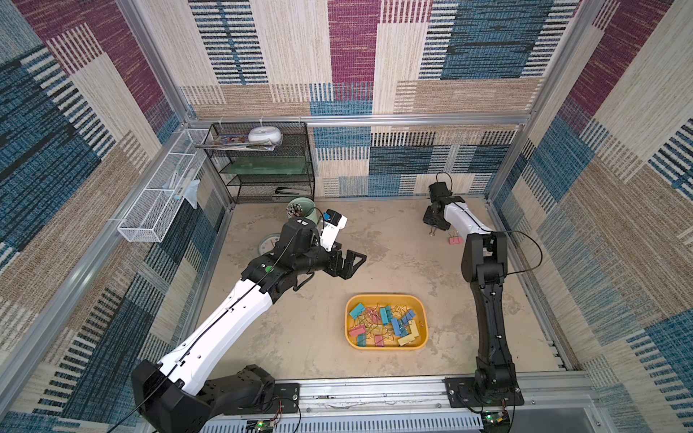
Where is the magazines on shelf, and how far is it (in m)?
(221, 141), 0.927 m
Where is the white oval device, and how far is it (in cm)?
(261, 134), 90.5 cm
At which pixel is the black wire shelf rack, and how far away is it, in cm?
(258, 163), 100.2 cm
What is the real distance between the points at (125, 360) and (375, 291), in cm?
71.2
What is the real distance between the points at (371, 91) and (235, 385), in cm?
89.1
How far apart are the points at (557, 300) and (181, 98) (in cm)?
137.9
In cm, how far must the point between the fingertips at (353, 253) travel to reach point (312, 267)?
15.1
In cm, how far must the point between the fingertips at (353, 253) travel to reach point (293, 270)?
21.8
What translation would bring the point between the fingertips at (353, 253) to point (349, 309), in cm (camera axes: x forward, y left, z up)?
14.8, 1.0, -19.3
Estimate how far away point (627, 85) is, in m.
0.64
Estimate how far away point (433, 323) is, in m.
0.88
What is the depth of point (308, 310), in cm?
91.9
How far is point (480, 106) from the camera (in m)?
0.95
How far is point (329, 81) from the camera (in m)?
0.87
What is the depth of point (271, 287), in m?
0.49
